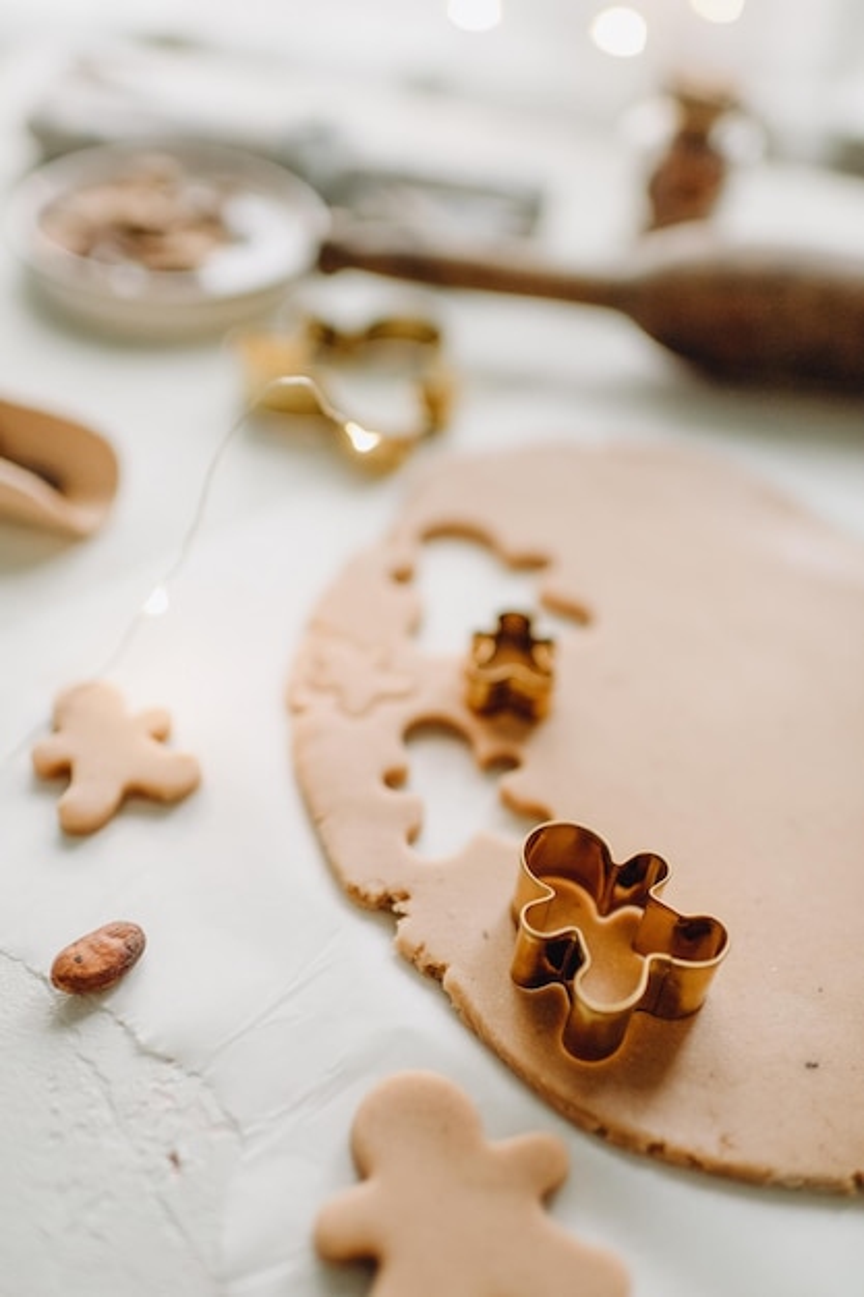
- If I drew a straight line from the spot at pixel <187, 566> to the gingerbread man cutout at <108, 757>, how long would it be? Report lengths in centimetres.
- 8.4 cm
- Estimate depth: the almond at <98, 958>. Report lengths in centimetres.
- 43.4 cm
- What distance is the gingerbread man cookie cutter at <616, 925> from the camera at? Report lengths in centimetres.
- 44.6 cm
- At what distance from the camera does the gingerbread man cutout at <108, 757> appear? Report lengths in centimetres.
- 47.8 cm
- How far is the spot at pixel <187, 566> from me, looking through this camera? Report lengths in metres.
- 0.545 m
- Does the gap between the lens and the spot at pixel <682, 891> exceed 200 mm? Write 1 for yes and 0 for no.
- 1
